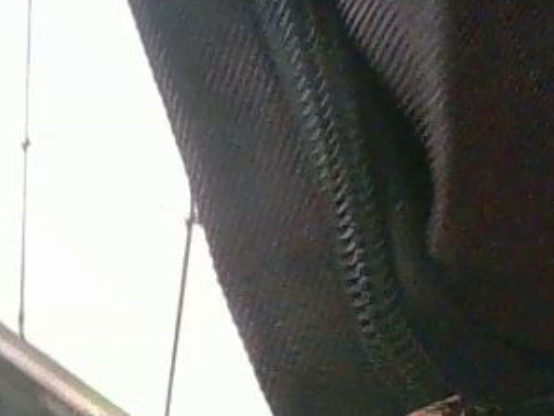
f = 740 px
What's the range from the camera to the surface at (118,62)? 0.277 metres
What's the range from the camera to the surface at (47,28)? 0.297 metres
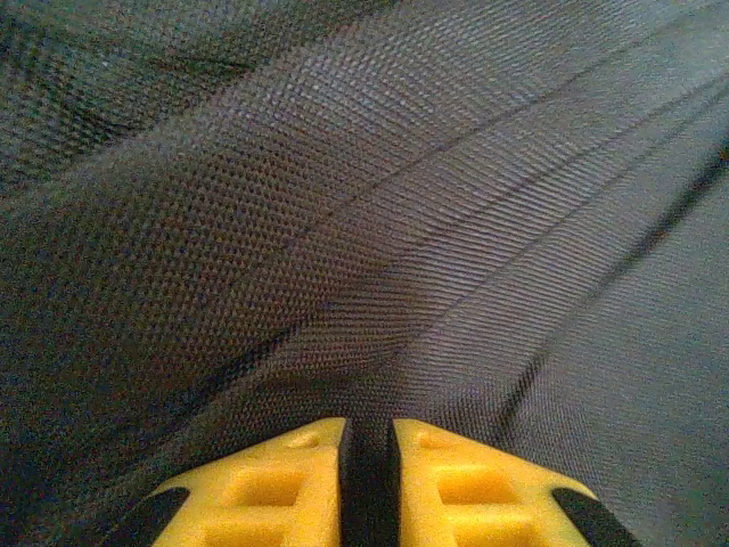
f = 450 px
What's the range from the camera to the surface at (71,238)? 0.067 metres
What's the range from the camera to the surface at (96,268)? 0.069 metres
